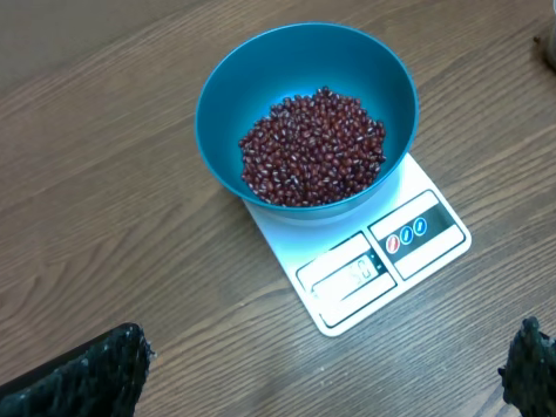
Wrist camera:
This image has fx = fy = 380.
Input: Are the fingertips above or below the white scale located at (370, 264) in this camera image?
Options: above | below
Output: below
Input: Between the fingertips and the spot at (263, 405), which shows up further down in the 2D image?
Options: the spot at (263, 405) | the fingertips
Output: the spot at (263, 405)
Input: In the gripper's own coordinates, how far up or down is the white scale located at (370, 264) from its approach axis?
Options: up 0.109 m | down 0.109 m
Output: down 0.109 m
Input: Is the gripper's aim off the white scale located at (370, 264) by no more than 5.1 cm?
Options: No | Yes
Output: No
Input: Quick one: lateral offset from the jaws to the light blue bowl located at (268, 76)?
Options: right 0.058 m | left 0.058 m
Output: left 0.058 m
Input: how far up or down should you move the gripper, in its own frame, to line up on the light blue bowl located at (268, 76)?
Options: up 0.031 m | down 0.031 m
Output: up 0.031 m
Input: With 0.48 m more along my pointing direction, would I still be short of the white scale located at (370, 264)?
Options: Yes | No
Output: No
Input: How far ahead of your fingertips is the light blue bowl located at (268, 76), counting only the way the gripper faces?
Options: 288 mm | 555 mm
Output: 288 mm
